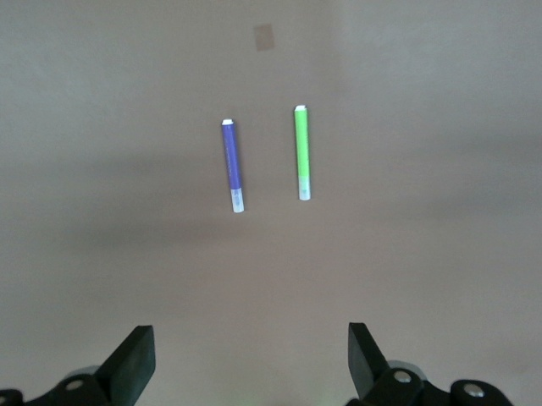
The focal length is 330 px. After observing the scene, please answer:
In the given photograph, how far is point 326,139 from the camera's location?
46.2 centimetres

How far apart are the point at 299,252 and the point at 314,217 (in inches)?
2.42

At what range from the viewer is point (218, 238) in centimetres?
50.4

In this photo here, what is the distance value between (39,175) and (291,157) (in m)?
0.363

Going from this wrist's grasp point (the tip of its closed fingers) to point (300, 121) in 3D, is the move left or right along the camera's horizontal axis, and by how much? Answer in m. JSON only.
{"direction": "right", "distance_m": 0.046}

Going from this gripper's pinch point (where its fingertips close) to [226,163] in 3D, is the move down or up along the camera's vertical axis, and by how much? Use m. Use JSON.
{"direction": "up", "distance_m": 0.124}

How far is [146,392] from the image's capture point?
59.6cm

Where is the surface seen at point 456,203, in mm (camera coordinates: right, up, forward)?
(278, 5, 495)

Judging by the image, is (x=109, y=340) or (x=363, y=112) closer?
(x=363, y=112)

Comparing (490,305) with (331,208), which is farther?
(490,305)

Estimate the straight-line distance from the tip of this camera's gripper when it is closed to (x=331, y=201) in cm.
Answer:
34.7

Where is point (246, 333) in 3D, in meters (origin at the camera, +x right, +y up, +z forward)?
(-0.046, -0.217, 0.560)

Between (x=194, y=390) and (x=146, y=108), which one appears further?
(x=194, y=390)

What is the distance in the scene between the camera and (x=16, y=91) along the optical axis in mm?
432

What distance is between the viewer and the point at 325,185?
0.482 m

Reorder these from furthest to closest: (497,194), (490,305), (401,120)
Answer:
(490,305)
(497,194)
(401,120)

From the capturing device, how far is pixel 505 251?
52.3 centimetres

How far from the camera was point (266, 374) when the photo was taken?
0.589 meters

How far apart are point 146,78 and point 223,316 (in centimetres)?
38.3

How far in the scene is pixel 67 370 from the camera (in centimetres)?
57.6

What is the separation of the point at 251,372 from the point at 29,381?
395 mm

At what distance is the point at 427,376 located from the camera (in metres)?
0.599

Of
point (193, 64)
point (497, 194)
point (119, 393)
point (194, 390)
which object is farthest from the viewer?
point (194, 390)

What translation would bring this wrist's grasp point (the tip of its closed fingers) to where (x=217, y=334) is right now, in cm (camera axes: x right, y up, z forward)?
(-8.6, -15.7, 39.5)

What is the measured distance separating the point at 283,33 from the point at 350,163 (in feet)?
0.642

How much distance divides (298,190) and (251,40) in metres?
0.211

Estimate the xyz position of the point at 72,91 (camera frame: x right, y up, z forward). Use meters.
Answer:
(-0.268, 0.153, 0.433)
